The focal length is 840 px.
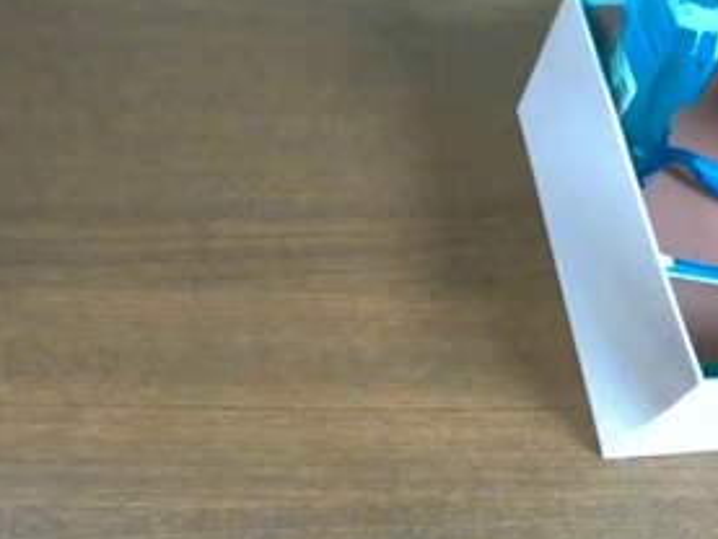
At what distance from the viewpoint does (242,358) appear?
0.370 meters

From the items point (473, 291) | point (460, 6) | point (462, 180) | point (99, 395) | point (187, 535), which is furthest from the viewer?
point (460, 6)

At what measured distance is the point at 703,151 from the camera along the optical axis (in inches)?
17.67

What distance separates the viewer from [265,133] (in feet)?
1.407

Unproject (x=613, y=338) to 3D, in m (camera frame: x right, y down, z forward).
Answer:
(0.104, 0.028, 0.347)

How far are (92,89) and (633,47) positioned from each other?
267mm

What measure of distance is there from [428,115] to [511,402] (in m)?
0.161

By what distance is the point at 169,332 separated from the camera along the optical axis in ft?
1.223

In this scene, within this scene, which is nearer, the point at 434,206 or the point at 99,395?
the point at 99,395

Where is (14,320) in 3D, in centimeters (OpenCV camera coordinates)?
(-15.1, 2.2, 36.8)

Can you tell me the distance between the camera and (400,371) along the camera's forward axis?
375mm

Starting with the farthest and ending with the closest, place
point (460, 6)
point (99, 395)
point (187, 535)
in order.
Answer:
point (460, 6) > point (99, 395) > point (187, 535)

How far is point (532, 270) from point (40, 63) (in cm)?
27.5

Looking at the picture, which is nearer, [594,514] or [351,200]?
[594,514]

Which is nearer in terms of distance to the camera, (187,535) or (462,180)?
(187,535)

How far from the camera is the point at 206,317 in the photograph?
1.240 feet

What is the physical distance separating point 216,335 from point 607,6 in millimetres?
231

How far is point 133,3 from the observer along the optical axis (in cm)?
46.2

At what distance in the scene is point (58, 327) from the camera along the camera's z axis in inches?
14.49

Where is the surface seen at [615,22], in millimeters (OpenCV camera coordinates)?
(117, -114, 381)

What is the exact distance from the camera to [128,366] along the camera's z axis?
0.363 metres

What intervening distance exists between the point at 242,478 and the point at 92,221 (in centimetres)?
14.2
